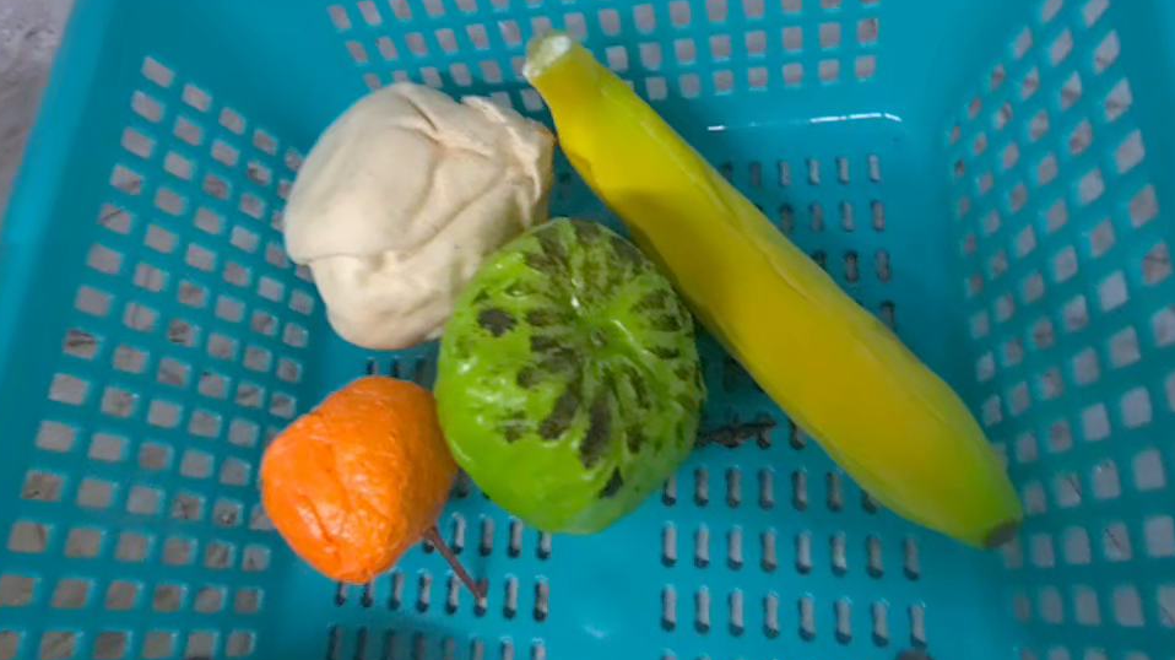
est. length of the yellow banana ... 15.5 cm
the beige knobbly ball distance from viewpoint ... 22.4 cm
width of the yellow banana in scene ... 3.2 cm
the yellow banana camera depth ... 22.0 cm
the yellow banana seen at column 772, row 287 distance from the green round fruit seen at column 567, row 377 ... 6.7 cm
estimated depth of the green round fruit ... 18.6 cm
